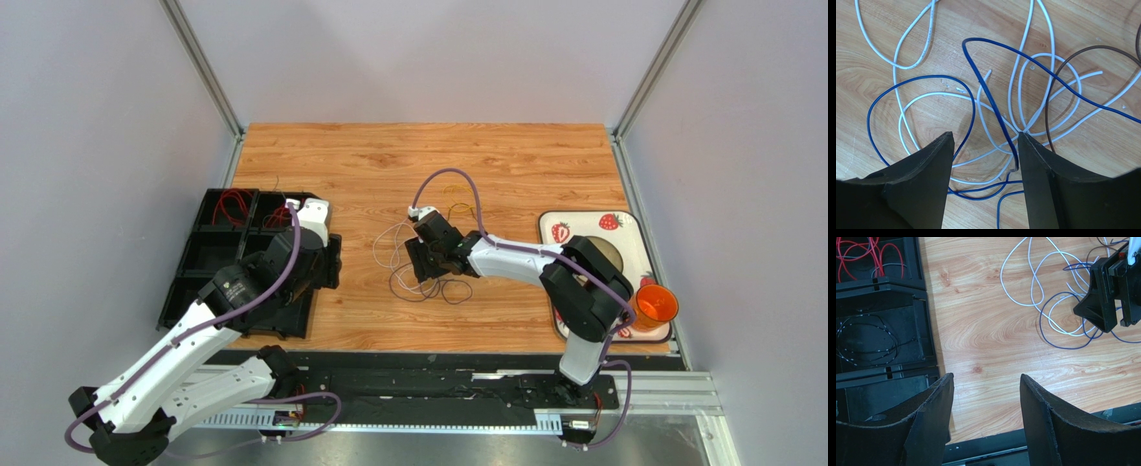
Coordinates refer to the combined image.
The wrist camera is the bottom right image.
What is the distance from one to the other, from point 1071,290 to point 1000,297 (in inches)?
5.00

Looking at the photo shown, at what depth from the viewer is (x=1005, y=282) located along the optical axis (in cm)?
36.6

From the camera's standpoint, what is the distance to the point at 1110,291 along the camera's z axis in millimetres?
252

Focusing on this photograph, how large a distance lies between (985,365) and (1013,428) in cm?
11.9

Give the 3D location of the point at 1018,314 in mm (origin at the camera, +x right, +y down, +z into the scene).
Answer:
(53, -65, 364)

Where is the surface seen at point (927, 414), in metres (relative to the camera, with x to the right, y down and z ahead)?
(-0.025, 0.025, 0.083)

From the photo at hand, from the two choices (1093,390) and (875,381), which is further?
(1093,390)

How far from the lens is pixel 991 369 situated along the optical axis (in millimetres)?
359

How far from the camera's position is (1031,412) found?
0.360 feet

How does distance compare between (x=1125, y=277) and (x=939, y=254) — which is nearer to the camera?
(x=1125, y=277)

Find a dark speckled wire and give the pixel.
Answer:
(867, 339)

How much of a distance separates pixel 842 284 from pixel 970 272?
193 millimetres

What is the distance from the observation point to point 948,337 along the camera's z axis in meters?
0.359

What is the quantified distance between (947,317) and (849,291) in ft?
0.479

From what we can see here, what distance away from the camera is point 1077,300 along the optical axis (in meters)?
0.370

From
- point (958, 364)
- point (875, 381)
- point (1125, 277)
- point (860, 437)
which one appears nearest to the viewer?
point (860, 437)

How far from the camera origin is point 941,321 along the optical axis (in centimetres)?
36.0

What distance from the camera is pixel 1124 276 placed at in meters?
0.227
